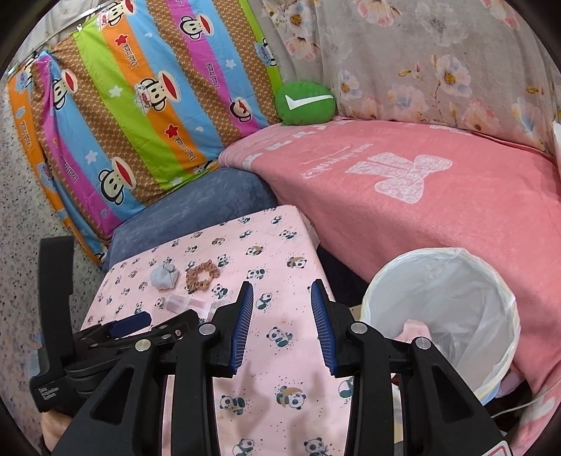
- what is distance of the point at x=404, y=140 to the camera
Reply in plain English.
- I'd estimate 58.9 cm.
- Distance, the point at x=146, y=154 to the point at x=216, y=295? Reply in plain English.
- Around 82.6 cm, point to point.
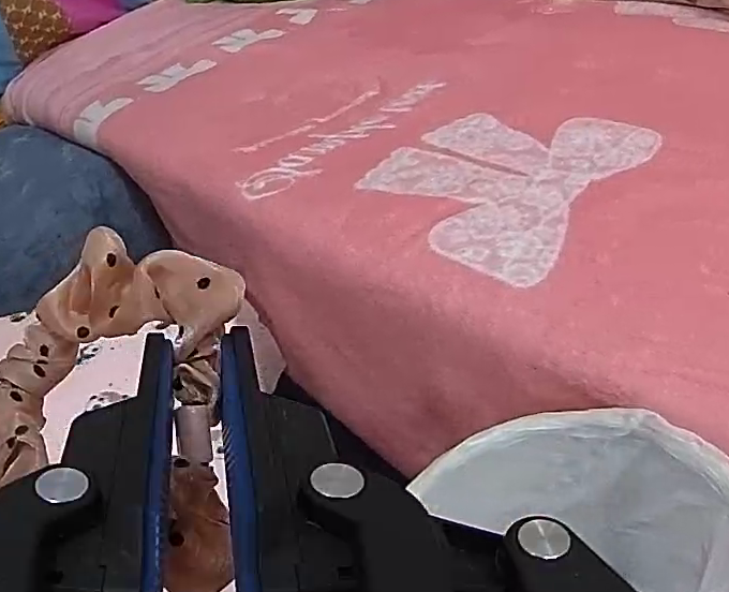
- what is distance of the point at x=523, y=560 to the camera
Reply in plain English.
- I'd estimate 7.6 cm.
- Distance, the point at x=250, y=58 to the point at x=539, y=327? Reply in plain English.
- Around 65.2 cm, point to point.
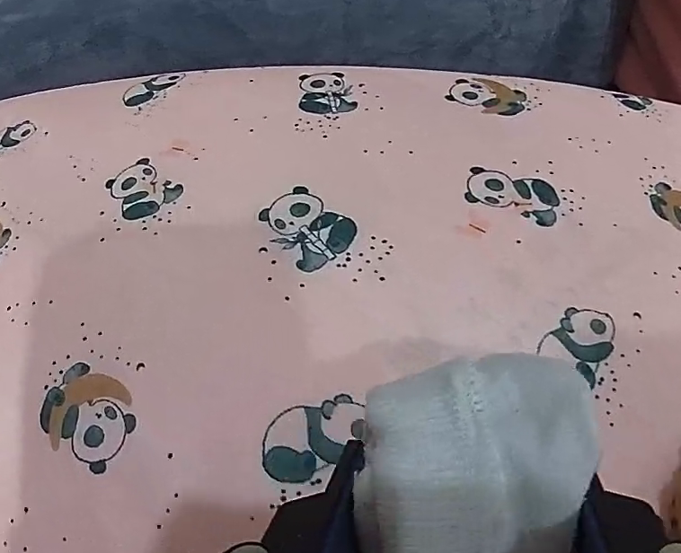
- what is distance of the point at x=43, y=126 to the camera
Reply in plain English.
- I'd estimate 23.0 cm.
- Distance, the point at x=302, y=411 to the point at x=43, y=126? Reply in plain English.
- Around 19.2 cm, point to point.
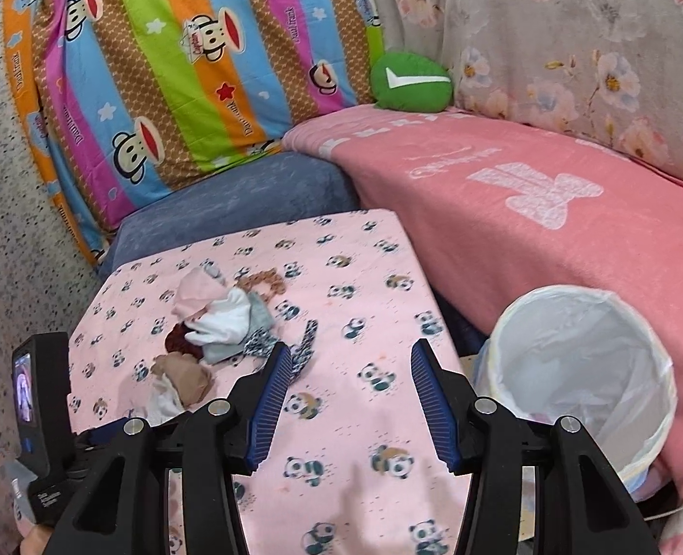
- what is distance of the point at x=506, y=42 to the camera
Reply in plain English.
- I'd estimate 65.9 cm.
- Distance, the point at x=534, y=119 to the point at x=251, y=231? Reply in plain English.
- Around 97.9 cm, point to point.
